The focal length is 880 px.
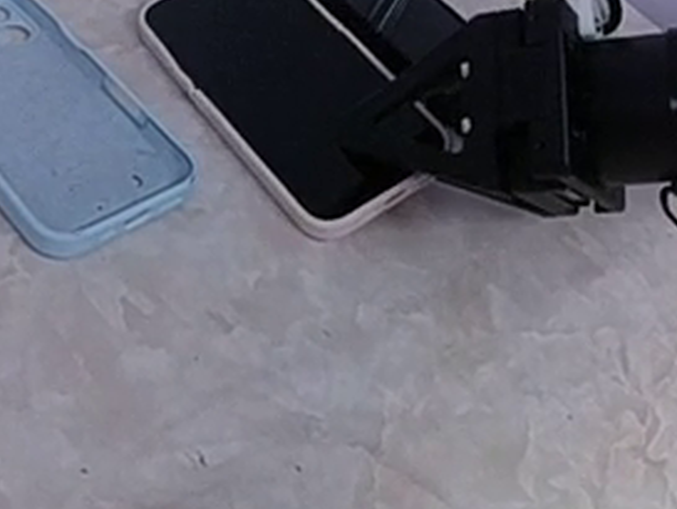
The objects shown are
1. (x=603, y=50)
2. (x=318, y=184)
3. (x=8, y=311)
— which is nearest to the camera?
(x=8, y=311)

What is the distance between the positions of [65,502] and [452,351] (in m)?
0.16

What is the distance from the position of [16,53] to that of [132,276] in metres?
0.12

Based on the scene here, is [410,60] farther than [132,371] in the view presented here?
Yes

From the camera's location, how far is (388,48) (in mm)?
457

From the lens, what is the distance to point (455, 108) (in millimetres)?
340

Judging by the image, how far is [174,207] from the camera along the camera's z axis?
0.33 meters

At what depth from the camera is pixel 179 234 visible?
0.32 metres

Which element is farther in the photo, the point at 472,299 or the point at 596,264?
the point at 596,264

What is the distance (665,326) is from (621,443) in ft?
0.29

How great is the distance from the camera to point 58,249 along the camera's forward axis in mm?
291

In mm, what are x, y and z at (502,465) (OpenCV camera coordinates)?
(58, 75, 303)

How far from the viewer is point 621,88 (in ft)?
0.96

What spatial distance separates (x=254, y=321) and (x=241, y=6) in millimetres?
188

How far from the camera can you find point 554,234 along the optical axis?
41.1cm

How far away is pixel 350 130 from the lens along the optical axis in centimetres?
36.9

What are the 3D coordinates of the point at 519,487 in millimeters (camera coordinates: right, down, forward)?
(63, 83, 299)

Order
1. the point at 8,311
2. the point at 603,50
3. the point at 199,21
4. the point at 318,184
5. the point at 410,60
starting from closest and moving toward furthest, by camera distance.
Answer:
the point at 8,311 < the point at 603,50 < the point at 318,184 < the point at 199,21 < the point at 410,60

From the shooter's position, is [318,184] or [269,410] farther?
[318,184]

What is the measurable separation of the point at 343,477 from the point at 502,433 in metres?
0.07

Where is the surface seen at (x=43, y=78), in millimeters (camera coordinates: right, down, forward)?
(-123, -72, 346)

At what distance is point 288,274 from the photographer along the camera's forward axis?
330 mm

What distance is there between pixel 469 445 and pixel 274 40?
0.710 feet
